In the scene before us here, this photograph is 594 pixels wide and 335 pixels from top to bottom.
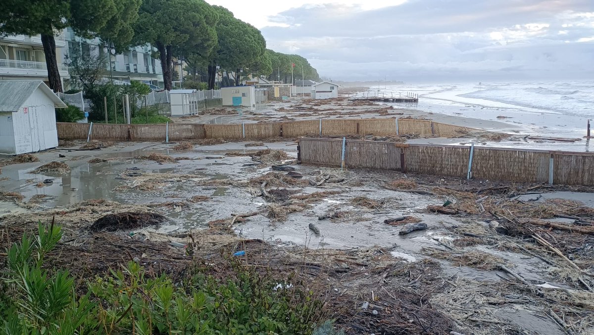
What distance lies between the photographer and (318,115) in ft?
155

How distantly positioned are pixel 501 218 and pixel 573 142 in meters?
17.7

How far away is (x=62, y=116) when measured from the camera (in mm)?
30109

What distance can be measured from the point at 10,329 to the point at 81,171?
54.3ft

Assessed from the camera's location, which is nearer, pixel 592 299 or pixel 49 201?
pixel 592 299

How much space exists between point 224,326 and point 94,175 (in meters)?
15.0

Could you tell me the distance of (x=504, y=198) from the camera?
500 inches

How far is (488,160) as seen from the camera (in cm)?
1471

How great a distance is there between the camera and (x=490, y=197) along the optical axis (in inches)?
505

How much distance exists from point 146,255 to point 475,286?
16.2 feet

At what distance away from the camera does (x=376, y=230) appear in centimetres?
1034

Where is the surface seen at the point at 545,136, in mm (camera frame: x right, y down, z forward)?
(13757, -1701, 27938)

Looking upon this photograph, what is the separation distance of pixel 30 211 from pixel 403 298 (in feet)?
31.7

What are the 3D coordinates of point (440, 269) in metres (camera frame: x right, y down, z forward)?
(2.21, 1.58, 7.78)

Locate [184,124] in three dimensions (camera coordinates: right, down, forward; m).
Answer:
(-6.33, -2.39, 28.34)

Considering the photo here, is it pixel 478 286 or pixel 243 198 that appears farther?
pixel 243 198

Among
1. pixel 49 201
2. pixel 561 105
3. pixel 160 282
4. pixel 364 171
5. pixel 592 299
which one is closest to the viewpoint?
pixel 160 282

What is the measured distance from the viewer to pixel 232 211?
39.4 feet

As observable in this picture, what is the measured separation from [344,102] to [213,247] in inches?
2655

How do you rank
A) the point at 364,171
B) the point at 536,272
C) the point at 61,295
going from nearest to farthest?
the point at 61,295 < the point at 536,272 < the point at 364,171

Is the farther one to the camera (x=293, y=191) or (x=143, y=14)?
(x=143, y=14)

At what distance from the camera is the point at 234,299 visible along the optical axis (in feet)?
14.6

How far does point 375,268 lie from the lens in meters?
7.61
